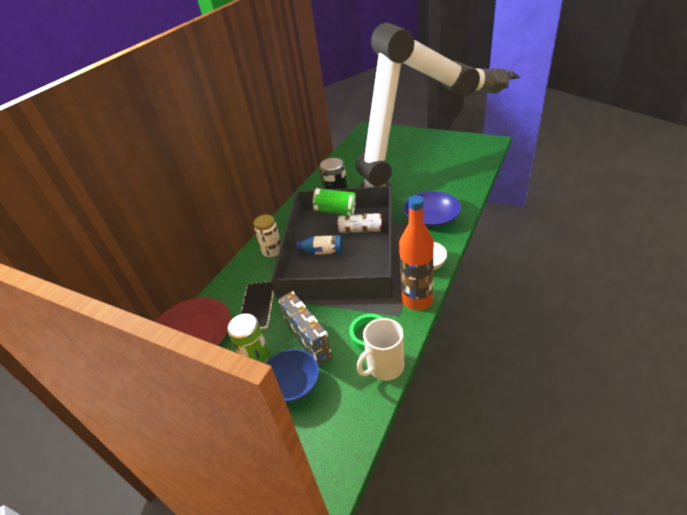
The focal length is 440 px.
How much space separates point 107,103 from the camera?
3.420 feet

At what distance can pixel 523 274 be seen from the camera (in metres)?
2.05

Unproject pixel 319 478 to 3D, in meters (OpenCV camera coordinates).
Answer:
(-0.045, 0.406, 0.817)

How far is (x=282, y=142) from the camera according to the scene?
5.597 ft

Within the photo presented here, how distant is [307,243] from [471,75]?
27.88 inches

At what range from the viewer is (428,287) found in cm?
104.0

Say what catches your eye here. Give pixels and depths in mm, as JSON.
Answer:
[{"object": "mug", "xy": [383, 359], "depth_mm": 901}, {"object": "bottle", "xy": [321, 245], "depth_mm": 1243}, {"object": "can", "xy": [360, 223], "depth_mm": 1296}, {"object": "jar", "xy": [267, 235], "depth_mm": 1243}]

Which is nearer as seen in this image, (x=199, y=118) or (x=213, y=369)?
(x=213, y=369)

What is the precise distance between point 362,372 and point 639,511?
3.403 feet

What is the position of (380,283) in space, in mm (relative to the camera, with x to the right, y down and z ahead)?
(92, 64, 1094)

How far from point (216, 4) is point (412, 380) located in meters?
1.72

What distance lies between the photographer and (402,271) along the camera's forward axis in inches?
40.61

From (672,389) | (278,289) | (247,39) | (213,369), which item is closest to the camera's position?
(213,369)

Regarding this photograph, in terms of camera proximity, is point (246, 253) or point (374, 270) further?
point (246, 253)

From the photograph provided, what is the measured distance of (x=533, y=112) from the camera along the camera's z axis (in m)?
2.07

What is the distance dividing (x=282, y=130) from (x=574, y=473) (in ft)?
5.03

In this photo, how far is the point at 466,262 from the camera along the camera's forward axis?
2.15 meters

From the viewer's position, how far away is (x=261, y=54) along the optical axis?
4.887 feet
